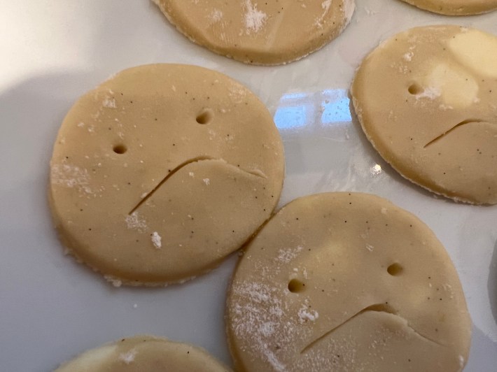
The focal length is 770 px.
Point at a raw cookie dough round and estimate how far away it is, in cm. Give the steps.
Pixel: (346, 291)
Endpoints: (230, 287), (463, 299)
Apparent span = sqrt((463 - 230)^2 + (299 - 287)^2) = 233 px
Physical span ≈ 6.8 cm
Depth = focal length * physical span / apparent span = 770 * 6.8 / 233 = 22.5 cm
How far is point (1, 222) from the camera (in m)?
0.222
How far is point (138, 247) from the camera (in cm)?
21.9
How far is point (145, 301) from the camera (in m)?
0.222
